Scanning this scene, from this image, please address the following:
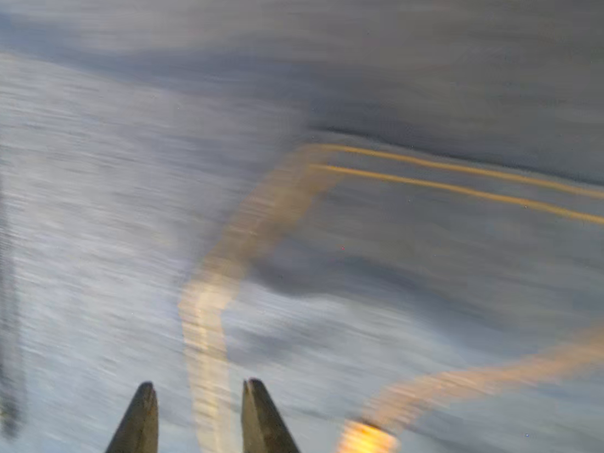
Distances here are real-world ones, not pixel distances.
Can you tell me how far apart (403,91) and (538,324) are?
0.080 metres

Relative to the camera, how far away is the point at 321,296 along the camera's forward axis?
0.129m

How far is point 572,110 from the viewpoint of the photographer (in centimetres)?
11.5

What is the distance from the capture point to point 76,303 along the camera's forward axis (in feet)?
0.397

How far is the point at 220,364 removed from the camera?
137 mm

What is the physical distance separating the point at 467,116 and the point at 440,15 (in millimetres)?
26

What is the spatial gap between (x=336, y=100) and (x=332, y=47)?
13 millimetres

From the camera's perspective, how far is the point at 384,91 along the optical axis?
107mm

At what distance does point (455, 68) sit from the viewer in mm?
108

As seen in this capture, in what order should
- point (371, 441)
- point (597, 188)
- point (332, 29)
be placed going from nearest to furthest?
point (332, 29) → point (597, 188) → point (371, 441)

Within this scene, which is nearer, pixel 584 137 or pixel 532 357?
pixel 584 137

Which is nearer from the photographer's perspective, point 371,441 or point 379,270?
point 379,270

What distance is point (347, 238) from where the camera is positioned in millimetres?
123

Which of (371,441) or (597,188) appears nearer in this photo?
(597,188)

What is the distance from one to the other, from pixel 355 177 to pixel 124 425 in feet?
0.278

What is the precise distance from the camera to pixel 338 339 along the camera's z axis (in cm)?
13.6

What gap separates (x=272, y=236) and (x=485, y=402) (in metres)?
0.087

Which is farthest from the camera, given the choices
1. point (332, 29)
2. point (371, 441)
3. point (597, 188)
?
point (371, 441)

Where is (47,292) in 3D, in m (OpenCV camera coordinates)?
(-0.092, 0.023, 0.118)

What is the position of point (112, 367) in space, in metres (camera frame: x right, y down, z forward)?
(-0.073, 0.051, 0.133)

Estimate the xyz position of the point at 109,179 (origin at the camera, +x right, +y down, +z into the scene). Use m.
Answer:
(-0.061, -0.014, 0.106)

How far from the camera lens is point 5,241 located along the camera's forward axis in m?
0.110

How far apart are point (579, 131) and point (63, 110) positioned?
0.143 m
